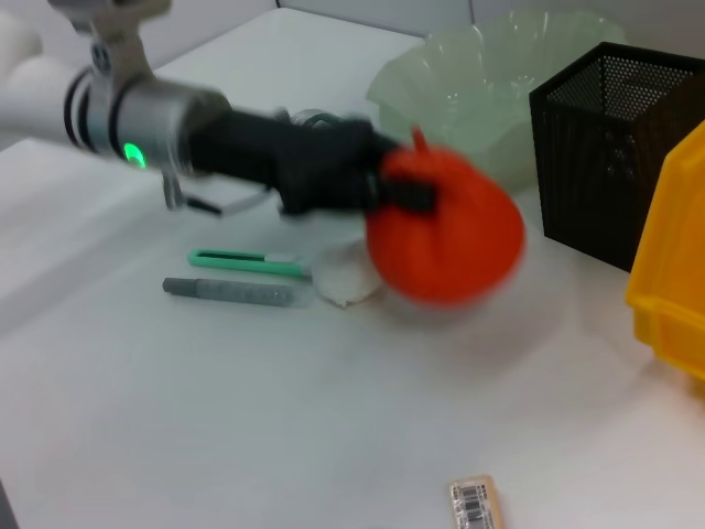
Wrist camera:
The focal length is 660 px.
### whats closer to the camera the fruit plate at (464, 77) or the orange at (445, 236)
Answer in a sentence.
It looks like the orange is nearer.

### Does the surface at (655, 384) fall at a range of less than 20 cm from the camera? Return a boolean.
false

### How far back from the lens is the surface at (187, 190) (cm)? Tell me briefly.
Around 64.4 cm.

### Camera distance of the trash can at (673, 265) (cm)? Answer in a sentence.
That's 31.5 cm.

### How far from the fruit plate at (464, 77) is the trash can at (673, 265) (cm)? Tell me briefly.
Approximately 36.2 cm.

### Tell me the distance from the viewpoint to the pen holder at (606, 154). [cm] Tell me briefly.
Roughly 37.6 cm from the viewpoint.

